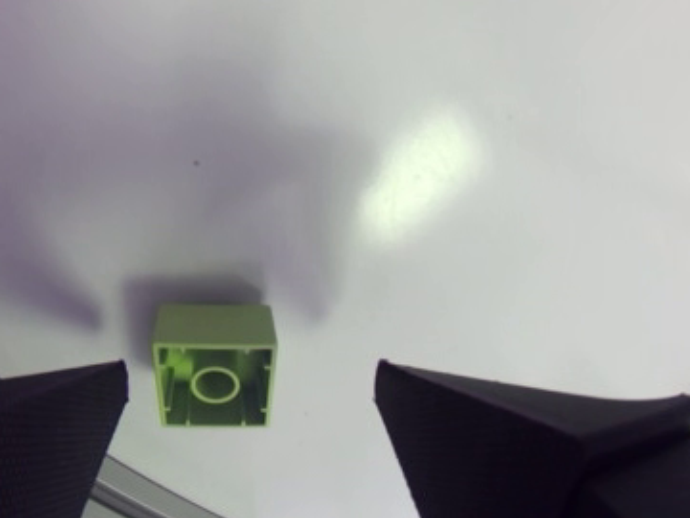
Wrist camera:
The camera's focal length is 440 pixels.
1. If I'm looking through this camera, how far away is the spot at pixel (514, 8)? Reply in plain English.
I'd say 4.1 inches.
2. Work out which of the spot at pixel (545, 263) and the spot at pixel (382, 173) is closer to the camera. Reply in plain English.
That would be the spot at pixel (382, 173).
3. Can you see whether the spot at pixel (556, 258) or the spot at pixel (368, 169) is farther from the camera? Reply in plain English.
The spot at pixel (556, 258) is further away.
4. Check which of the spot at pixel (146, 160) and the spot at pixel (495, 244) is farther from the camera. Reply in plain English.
I think the spot at pixel (495, 244).
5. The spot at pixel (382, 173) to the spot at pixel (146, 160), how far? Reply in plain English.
Just about 2.5 inches.
